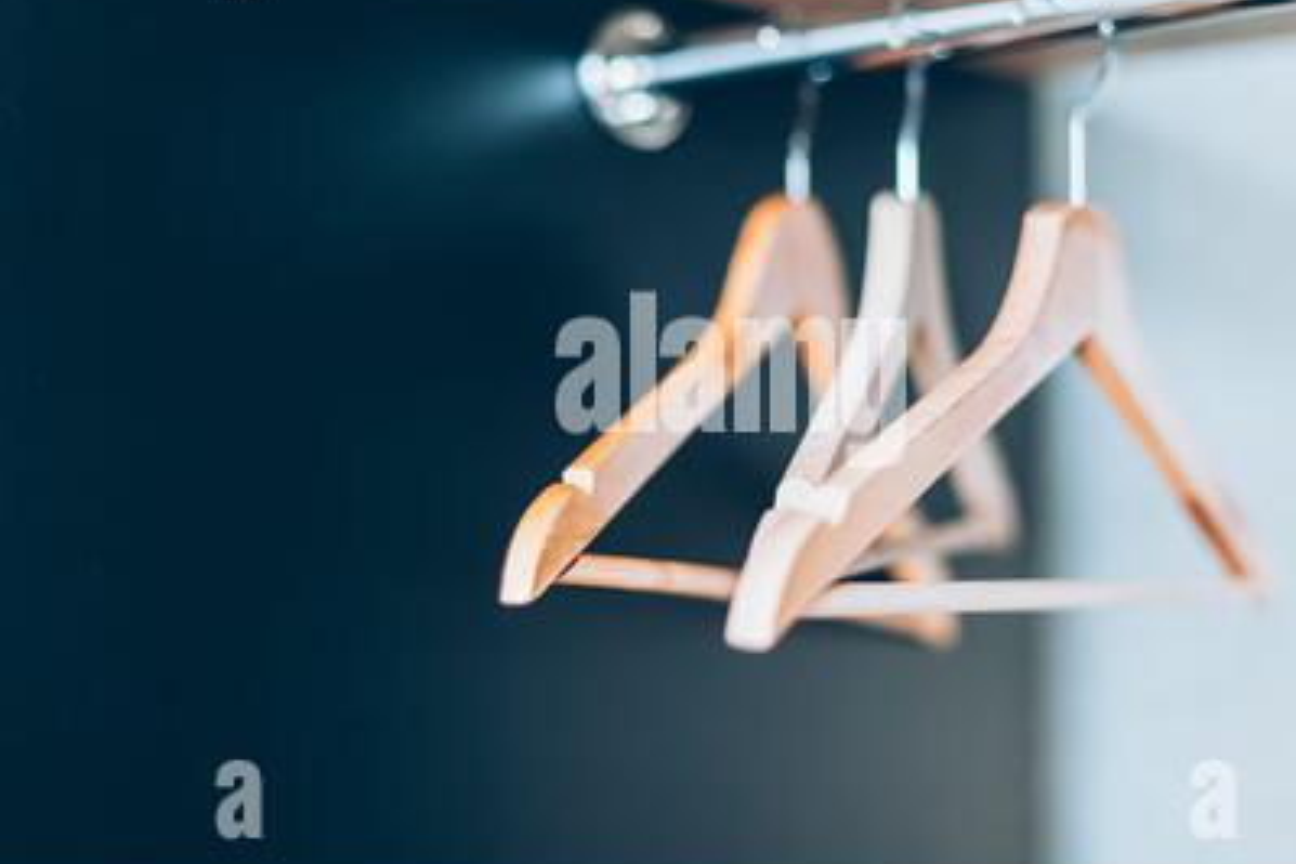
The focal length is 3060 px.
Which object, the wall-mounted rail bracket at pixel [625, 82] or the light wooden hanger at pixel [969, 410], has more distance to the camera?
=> the wall-mounted rail bracket
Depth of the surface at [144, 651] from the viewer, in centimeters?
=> 133.9 centimeters
